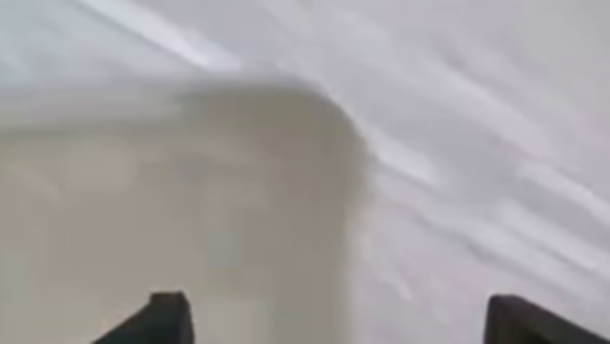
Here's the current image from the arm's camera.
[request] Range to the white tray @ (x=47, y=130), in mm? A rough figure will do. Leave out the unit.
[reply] 233
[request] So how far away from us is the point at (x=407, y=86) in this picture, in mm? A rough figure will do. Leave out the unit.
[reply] 257
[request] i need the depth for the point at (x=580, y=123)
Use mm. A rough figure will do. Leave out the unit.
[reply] 269
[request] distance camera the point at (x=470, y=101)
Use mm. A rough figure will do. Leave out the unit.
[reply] 261
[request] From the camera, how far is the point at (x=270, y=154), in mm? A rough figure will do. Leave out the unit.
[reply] 247
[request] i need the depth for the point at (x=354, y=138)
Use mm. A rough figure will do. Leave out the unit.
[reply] 253
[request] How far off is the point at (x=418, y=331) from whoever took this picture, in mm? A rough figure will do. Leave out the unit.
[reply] 257
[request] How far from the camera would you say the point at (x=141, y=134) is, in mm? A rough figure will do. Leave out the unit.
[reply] 239
